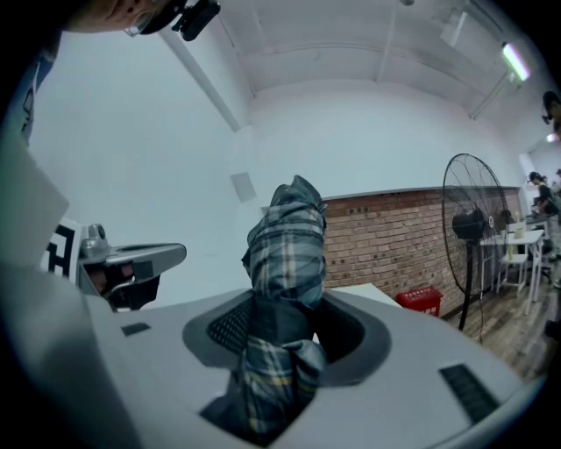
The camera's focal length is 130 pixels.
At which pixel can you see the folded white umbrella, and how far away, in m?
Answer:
No folded white umbrella visible.
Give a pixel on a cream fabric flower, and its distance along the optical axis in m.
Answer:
No cream fabric flower in this image.
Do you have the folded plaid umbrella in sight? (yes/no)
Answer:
Yes.
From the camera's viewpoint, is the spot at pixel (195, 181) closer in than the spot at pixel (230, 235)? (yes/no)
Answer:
Yes.
